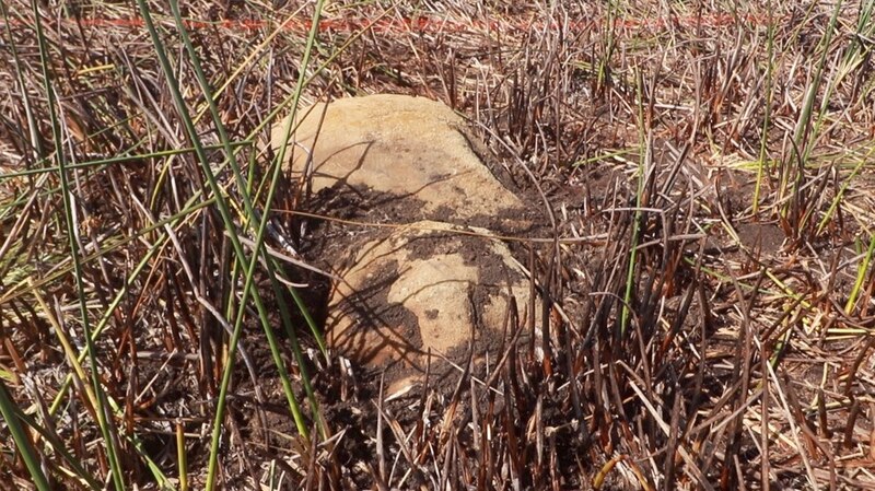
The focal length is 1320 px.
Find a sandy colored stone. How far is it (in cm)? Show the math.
Location: (398, 155)
Edge pixels: (278, 125), (518, 199)
Size in pixels = √((518 − 278)² + (199 − 125)²) = 251 px
True size ≈ 32.0 cm
Distance = focal length × true size / size in pixels = 1320 × 32.0 / 251 = 168.3 cm
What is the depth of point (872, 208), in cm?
170.1
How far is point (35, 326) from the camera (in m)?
1.423
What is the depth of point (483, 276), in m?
1.466
